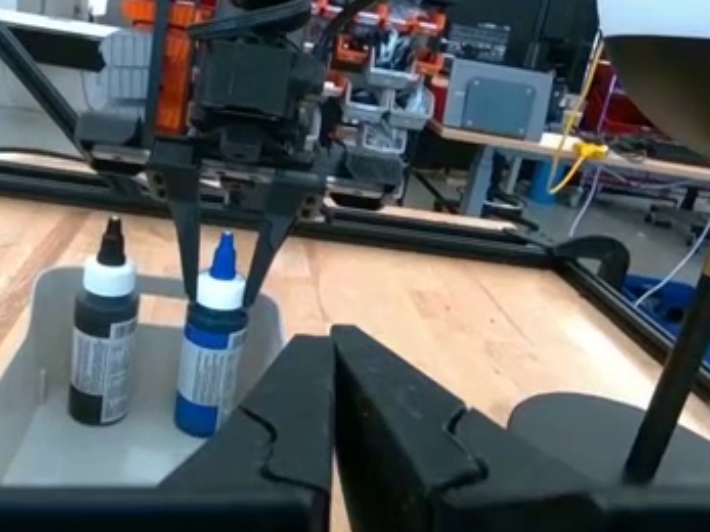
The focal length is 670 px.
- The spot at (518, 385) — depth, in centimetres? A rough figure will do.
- Looks like 53 centimetres.
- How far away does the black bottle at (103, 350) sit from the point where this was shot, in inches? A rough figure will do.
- It's 14 inches away.
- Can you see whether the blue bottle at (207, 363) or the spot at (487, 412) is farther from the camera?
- The farther one is the spot at (487, 412).
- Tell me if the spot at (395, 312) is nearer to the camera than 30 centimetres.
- No
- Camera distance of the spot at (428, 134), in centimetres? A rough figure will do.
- Maybe 239 centimetres.
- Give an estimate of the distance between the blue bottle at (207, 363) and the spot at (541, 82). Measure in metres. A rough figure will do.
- Best guess: 2.18 metres.
